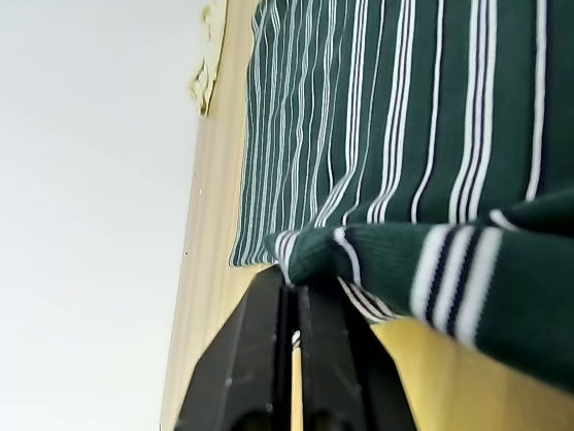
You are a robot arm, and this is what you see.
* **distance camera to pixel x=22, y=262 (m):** 0.522
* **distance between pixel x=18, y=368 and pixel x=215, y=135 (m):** 0.512
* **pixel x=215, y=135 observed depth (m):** 0.516
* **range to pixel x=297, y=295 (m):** 0.072
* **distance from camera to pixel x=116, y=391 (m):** 0.584
